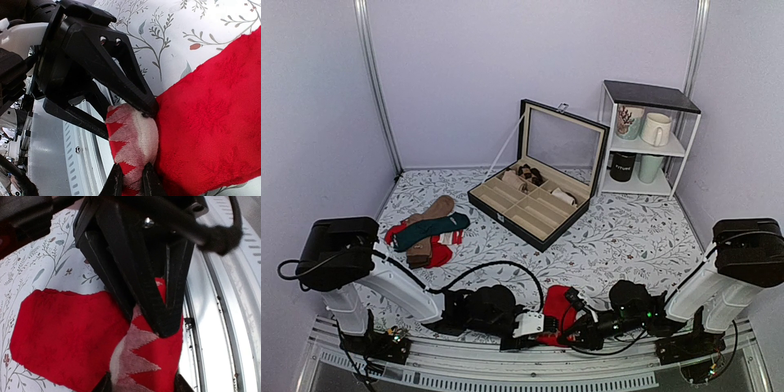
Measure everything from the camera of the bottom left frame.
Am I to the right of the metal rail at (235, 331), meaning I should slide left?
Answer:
no
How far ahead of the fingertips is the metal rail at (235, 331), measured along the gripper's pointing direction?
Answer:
around 2.1 centimeters
